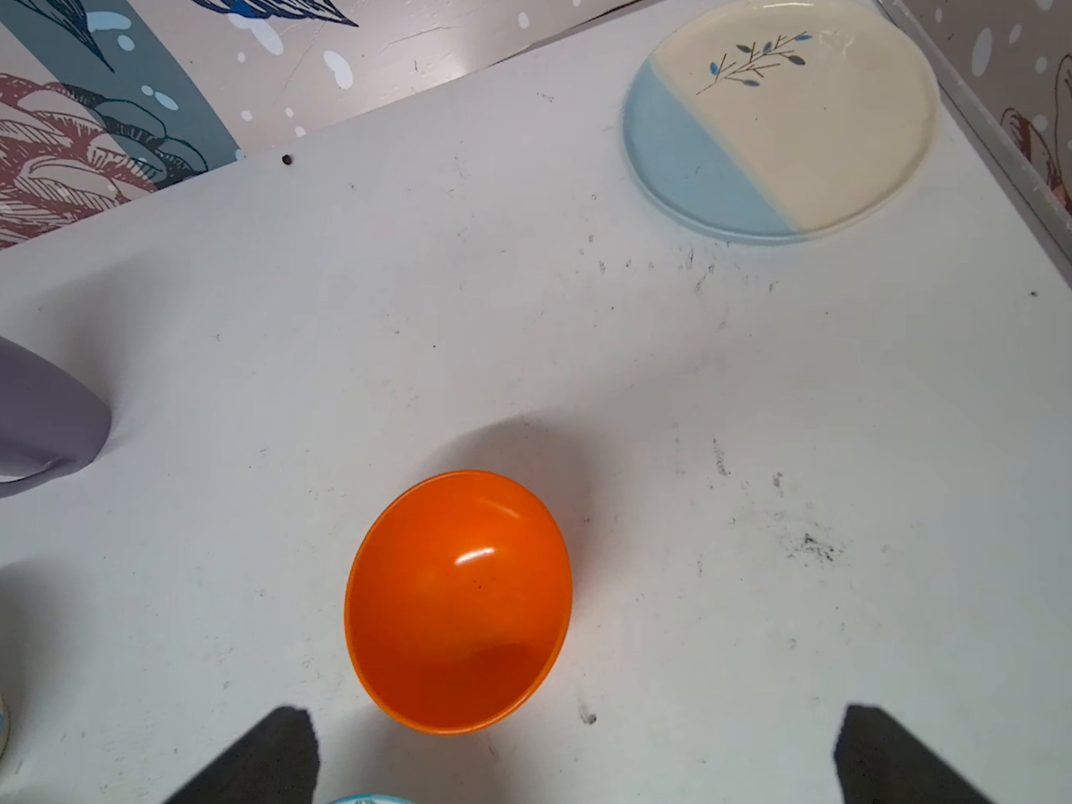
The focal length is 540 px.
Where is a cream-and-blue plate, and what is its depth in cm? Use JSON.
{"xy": [778, 121], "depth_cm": 37.7}
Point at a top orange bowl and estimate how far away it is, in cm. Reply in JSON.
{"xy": [459, 593], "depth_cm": 29.9}
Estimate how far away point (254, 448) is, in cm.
36.9
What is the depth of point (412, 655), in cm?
27.1
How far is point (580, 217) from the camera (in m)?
0.39
